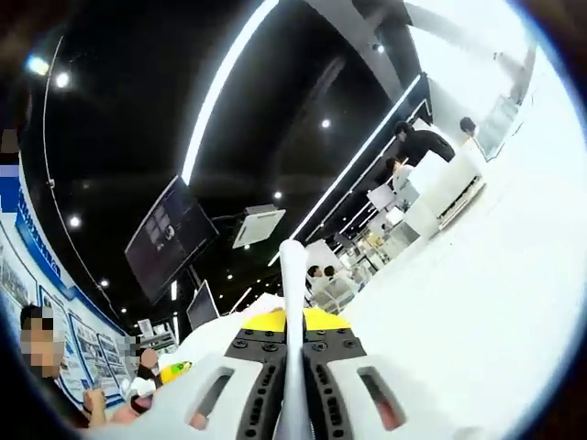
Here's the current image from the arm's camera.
camera depth of point (315, 276): 3.45 m
lens-to-hanging screen at pixel (170, 240) distance: 0.72 m
point (335, 152) depth value: 3.75 m
range the hanging screen at pixel (170, 240) to point (214, 69): 1.92 m
point (154, 252) distance to camera: 0.73 m
3D dist point (315, 276) to point (455, 181): 3.16 m
point (214, 69) range from camera: 1.46 m
point (455, 181) z-depth: 0.50 m
